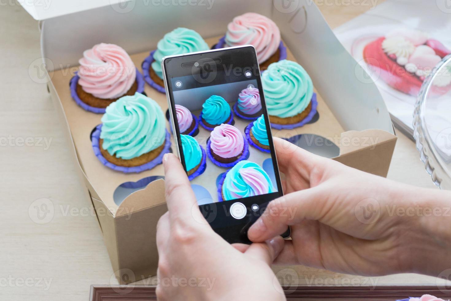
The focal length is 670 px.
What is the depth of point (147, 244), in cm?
51.9
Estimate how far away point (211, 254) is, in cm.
42.0
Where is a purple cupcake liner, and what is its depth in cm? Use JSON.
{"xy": [123, 168], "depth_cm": 58.4}
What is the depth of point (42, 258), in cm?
53.7
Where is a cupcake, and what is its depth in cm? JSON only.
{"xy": [132, 134], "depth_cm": 58.4}
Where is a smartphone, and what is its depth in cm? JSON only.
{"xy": [222, 135], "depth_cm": 51.0}
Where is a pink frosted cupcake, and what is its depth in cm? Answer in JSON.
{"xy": [104, 78], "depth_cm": 60.9}
